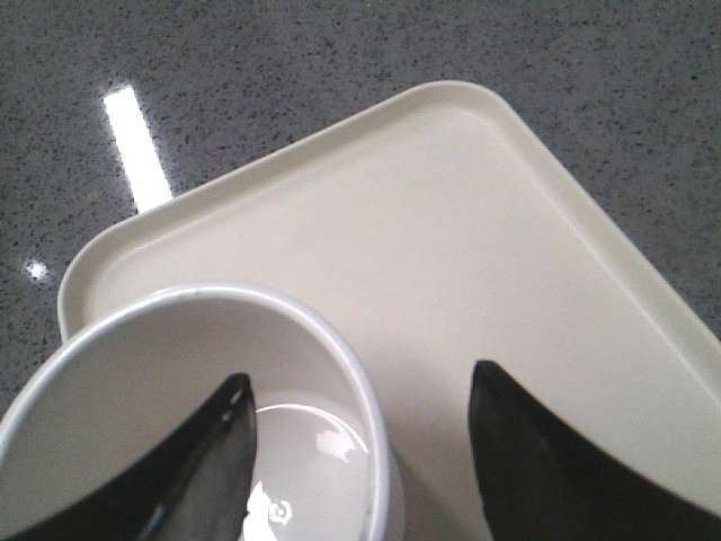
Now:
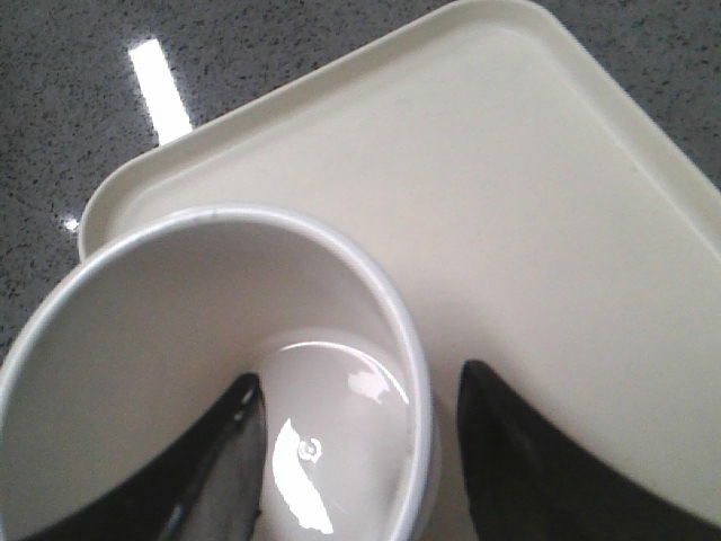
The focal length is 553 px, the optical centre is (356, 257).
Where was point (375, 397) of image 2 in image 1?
[342, 456]
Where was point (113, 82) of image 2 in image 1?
[96, 149]
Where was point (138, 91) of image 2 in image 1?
[119, 158]
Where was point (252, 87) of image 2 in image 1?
[231, 157]
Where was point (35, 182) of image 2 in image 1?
[15, 244]
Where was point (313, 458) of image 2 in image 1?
[283, 520]
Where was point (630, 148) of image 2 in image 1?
[574, 222]
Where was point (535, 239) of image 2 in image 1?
[491, 305]
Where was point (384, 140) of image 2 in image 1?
[353, 209]
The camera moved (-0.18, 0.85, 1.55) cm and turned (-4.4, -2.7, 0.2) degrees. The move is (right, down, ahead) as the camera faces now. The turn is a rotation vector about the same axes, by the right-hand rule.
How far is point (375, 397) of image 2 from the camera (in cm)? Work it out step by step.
Same point in image 1: (342, 456)
Lens distortion: small
Without the rotation = (342, 456) rotated by (4.4, 2.7, -0.2) degrees = (369, 409)
Shift in y = 409 - 397 = 12 px
Pixels from centre = 409 - 257 = 152 px
Depth = (focal length × move down - pixels from centre × move ahead) / shift = (553 × 0.85 - 152 × 1.55) / 12 = (470.05 - 235.6) / 12 = 234.45 / 12 = 19.5 cm
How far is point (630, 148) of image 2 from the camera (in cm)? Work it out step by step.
Same point in image 1: (574, 222)
Lens distortion: small
Without the rotation = (574, 222) rotated by (4.4, 2.7, -0.2) degrees = (606, 177)
Shift in y = 177 - 148 = 29 px
Pixels from centre = 177 - 257 = -80 px
Depth = (focal length × move down - pixels from centre × move ahead) / shift = (553 × 0.85 - (-80) × 1.55) / 29 = (470.05 - (-124)) / 29 = 594.05 / 29 = 20.5 cm
